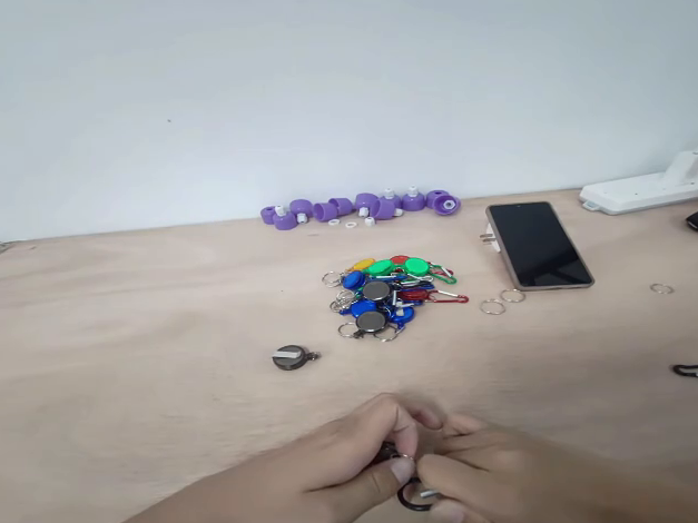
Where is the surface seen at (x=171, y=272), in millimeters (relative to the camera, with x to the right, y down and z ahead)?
(-256, 22, 492)

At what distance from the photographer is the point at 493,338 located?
326 millimetres

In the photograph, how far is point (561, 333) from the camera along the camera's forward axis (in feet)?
1.054

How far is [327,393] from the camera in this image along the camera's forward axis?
289 mm

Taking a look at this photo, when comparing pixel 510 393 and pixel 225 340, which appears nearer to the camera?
pixel 510 393

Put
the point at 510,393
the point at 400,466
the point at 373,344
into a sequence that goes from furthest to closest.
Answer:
the point at 373,344 → the point at 510,393 → the point at 400,466

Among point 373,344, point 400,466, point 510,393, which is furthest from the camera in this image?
point 373,344

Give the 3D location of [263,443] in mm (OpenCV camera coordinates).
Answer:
(-67, 190, 255)

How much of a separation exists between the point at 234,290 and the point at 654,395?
432 millimetres

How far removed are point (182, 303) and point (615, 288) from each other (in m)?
0.494

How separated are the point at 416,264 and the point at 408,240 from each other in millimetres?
93

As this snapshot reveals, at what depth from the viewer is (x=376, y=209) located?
1.790 ft

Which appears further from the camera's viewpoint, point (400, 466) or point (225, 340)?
point (225, 340)

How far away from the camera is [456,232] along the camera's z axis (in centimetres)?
50.4

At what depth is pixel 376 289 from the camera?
36.0cm

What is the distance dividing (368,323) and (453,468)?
7.32 inches

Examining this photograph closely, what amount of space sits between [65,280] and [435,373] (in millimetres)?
558

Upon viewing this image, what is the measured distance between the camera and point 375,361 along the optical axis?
0.316 m

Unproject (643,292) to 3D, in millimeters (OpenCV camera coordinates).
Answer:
(305, 44, 361)

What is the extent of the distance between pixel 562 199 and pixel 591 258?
0.678 ft

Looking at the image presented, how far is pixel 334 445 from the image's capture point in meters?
0.180

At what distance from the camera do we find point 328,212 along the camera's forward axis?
0.567 metres
